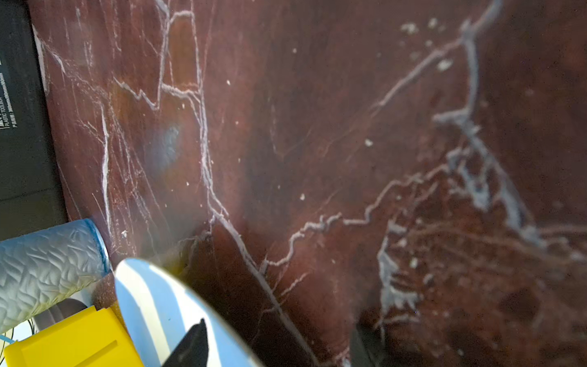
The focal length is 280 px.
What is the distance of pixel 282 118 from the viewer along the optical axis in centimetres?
9.5

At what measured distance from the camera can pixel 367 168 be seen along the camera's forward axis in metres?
0.081

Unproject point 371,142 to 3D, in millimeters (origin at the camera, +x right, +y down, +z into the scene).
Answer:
(21, -11, 78)

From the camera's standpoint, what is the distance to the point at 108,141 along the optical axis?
0.202 metres

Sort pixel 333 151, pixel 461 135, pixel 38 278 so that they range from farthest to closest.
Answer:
1. pixel 38 278
2. pixel 333 151
3. pixel 461 135

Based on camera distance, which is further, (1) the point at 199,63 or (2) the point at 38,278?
(2) the point at 38,278

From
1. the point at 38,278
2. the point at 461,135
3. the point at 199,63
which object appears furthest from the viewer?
the point at 38,278

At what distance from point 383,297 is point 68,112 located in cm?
30.6

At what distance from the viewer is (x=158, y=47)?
0.424ft

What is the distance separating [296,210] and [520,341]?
0.067 metres

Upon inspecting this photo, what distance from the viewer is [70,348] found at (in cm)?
28.9

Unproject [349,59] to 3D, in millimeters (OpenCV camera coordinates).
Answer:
(15, -32, 76)

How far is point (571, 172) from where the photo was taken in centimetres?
5.6

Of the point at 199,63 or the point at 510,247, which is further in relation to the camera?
the point at 199,63

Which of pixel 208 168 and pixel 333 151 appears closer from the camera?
pixel 333 151

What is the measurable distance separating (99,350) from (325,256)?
33.4 centimetres

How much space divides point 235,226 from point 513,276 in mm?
99

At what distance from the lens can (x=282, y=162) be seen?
0.100 m

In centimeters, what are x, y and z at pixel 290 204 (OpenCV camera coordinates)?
(-0.1, 0.7, 10.3)

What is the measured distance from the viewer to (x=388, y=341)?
9.3 centimetres

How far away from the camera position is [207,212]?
140 millimetres

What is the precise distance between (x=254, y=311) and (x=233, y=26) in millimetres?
119

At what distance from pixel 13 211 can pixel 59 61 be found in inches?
7.94
